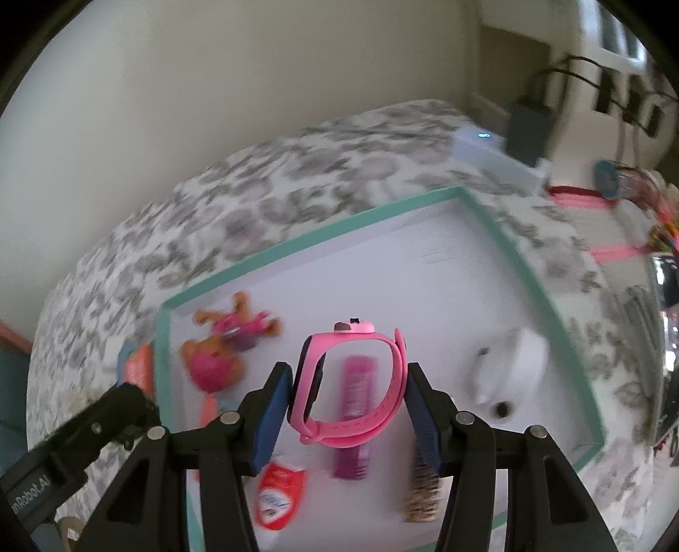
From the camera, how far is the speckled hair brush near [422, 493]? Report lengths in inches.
4.5in
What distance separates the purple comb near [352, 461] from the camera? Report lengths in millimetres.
136mm
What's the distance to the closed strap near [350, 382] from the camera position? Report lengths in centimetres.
15.8cm
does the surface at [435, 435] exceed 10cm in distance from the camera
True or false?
false
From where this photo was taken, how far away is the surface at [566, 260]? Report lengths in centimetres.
17.4cm
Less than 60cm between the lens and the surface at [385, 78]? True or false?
true
